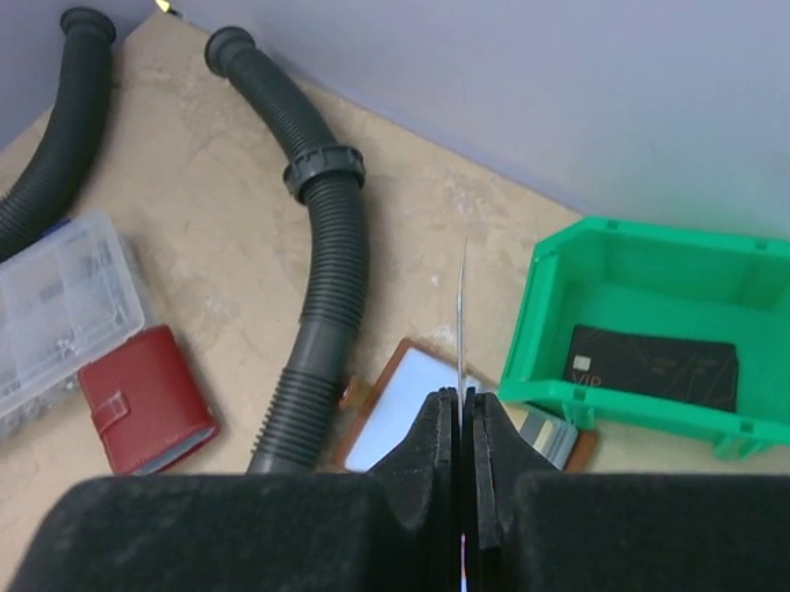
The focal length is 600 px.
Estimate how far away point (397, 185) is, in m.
0.528
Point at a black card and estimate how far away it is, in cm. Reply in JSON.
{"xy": [678, 369], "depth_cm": 40.7}
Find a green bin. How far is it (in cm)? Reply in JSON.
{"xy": [630, 277], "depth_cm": 42.6}
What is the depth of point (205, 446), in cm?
45.2
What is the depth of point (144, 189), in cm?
58.3
